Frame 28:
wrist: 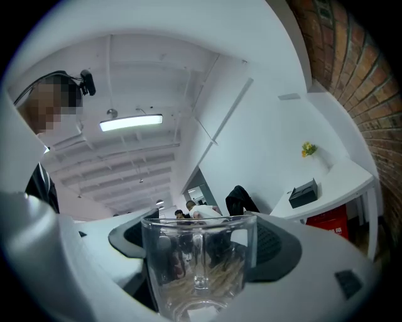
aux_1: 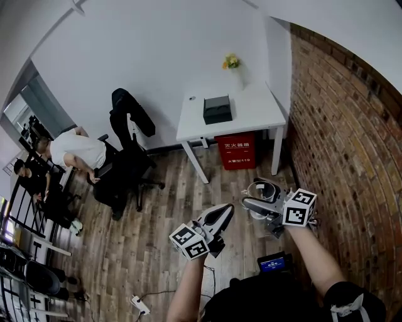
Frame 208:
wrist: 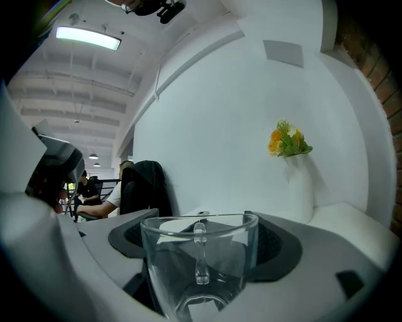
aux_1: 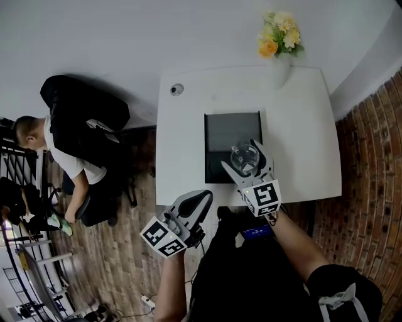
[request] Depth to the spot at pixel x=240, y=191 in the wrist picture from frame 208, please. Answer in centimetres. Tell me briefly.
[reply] 44 cm, roughly.
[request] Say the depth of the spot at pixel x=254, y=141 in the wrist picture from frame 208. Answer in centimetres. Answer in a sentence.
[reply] The spot at pixel x=254, y=141 in the wrist picture from frame 208 sits about 41 cm away.
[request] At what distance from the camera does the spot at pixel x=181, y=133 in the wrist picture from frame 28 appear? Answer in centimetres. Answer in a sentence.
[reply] It's about 295 cm away.
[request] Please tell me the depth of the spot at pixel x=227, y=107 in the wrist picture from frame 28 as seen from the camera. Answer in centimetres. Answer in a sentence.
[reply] That's 132 cm.
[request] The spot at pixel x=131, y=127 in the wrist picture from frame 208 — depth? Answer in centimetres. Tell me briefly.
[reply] Around 175 cm.
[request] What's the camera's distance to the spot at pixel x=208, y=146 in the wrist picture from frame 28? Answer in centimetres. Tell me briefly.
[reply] Close to 198 cm.
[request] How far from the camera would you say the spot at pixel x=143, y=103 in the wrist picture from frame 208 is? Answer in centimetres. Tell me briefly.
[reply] 132 cm or so.
